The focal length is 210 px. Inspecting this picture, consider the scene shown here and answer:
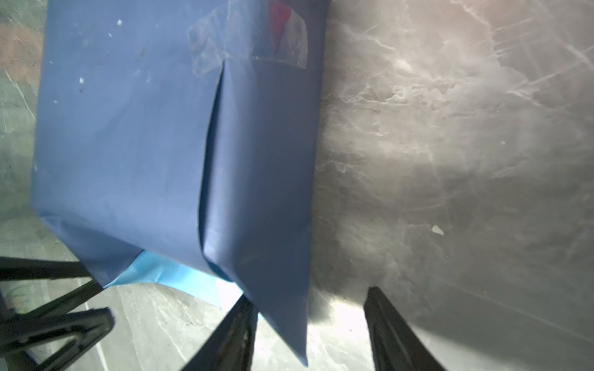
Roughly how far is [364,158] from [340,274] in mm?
70

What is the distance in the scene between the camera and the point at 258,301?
0.243ft

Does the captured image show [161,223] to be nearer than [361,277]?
Yes

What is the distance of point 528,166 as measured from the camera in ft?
0.340

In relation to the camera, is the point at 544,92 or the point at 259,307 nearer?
the point at 259,307

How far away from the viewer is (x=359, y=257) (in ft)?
0.418

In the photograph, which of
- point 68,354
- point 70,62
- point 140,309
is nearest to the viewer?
point 70,62

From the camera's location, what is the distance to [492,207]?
0.108m

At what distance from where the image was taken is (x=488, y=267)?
0.352ft

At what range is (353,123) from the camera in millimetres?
132

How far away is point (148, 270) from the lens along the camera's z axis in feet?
0.534

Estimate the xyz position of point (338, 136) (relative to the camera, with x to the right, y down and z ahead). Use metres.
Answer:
(0.018, -0.026, 0.135)

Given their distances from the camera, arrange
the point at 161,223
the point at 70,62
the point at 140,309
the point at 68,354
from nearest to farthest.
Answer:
the point at 161,223
the point at 70,62
the point at 68,354
the point at 140,309

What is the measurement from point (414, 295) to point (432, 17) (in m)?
0.151

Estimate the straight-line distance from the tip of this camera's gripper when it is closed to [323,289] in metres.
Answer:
0.044

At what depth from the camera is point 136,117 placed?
0.074 meters

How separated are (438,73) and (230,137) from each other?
4.72 inches

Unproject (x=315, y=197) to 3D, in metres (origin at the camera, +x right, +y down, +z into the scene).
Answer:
(0.003, 0.011, 0.138)

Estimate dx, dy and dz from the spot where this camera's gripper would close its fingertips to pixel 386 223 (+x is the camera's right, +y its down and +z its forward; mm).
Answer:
(45, -26, 29)

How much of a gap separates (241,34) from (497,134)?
129 millimetres

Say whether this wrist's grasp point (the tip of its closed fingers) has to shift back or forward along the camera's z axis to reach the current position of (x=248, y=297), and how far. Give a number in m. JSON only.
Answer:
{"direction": "back", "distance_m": 0.024}

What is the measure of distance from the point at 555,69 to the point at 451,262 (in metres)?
0.104

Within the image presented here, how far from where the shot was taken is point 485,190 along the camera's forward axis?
0.109 meters

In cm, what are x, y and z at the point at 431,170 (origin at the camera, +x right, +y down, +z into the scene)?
(6.8, -0.5, 11.7)

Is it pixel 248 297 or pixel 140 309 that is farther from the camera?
pixel 140 309

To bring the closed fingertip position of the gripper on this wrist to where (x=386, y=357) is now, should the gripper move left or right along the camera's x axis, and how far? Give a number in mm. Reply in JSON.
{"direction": "right", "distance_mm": 28}
